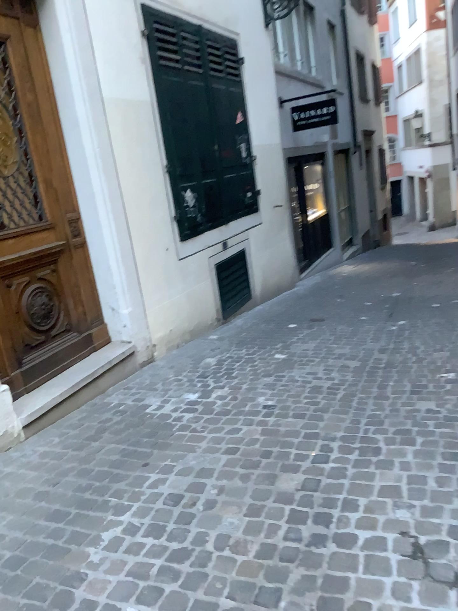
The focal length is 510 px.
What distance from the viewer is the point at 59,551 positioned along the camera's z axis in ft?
6.44

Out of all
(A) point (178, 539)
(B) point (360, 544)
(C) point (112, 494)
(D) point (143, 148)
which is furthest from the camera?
(D) point (143, 148)

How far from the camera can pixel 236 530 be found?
6.41ft

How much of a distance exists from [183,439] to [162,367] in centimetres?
129

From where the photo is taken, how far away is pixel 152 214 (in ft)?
14.0

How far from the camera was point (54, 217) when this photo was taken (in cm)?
356

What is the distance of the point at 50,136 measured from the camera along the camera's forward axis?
3520 millimetres

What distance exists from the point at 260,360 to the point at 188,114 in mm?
2432

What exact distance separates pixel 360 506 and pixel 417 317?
10.4 ft

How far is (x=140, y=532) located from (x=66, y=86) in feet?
9.75

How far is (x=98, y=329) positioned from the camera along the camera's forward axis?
12.9ft

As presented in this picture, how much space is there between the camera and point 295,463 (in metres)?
2.38

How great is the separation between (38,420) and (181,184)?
2.45 meters

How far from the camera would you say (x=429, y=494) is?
6.56ft

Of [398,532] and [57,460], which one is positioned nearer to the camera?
[398,532]

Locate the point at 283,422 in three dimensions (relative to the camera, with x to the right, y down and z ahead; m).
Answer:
(0.31, 0.69, 2.83)

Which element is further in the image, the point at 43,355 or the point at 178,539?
the point at 43,355

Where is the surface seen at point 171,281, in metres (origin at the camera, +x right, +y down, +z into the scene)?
(-0.50, -0.15, 4.51)

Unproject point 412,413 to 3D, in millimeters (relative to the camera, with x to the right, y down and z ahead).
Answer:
(997, 615, 2744)

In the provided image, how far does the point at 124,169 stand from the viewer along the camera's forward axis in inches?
155

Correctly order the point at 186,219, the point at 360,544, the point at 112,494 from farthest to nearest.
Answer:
the point at 186,219
the point at 112,494
the point at 360,544

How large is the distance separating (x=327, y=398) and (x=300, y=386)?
0.89ft

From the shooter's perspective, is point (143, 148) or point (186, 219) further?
point (186, 219)
